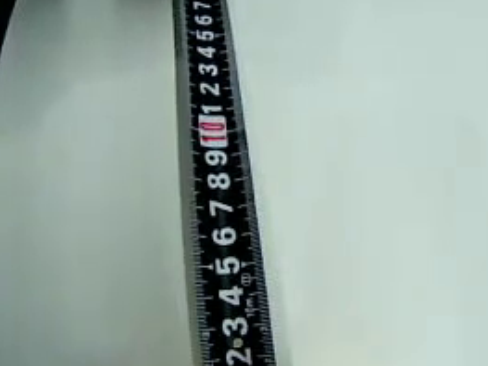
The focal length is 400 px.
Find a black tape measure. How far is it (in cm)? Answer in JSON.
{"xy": [229, 307], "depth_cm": 12.2}
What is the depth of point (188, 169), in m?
0.141
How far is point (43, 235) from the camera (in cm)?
14.8
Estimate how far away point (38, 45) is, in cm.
18.0
